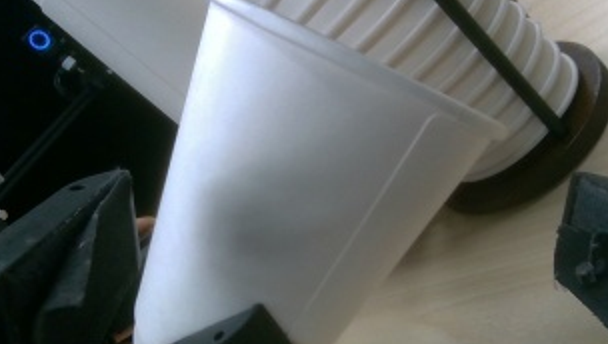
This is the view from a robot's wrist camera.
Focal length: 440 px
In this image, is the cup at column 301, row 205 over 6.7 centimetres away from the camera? Yes
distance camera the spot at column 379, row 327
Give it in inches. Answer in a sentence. From where the picture was taken, the spot at column 379, row 327 is about 9.5 inches away.
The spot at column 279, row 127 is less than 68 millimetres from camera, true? No
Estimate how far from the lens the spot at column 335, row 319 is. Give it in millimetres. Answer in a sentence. The range from the camera to the spot at column 335, row 319 is 115 millimetres.
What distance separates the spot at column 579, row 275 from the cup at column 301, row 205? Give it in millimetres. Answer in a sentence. The distance separating the spot at column 579, row 275 and the cup at column 301, row 205 is roughly 56 millimetres.
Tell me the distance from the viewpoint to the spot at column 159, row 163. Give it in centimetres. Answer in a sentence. From the lens, the spot at column 159, row 163 is about 156.0 centimetres away.
